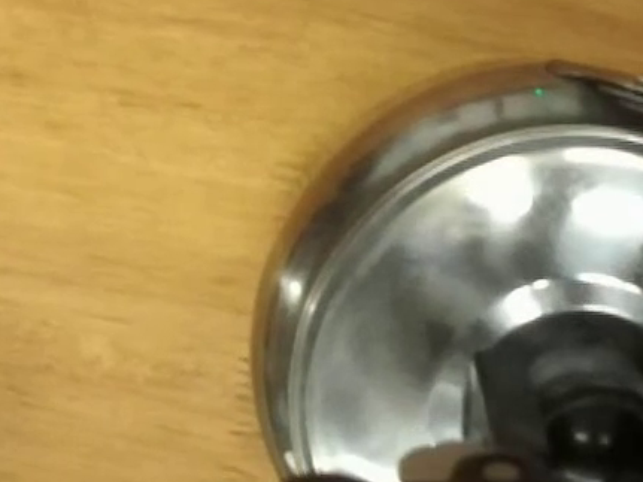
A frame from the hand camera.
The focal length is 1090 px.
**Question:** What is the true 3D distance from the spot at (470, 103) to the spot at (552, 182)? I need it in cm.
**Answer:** Around 2.0cm.

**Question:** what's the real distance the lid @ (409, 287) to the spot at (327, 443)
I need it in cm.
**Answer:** Best guess: 3.2cm.

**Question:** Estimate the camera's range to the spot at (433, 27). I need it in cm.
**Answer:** About 25.0cm.

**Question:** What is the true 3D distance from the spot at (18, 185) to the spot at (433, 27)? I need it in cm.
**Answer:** My estimate is 10.3cm.

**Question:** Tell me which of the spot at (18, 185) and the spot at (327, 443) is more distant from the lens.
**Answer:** The spot at (18, 185) is the more distant one.

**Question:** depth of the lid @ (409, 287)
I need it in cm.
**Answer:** 17.9cm or so.

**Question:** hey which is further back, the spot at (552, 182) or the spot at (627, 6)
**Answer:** The spot at (627, 6), I'd say.

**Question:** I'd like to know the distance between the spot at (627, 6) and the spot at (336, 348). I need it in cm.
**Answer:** Straight line: 11.7cm.

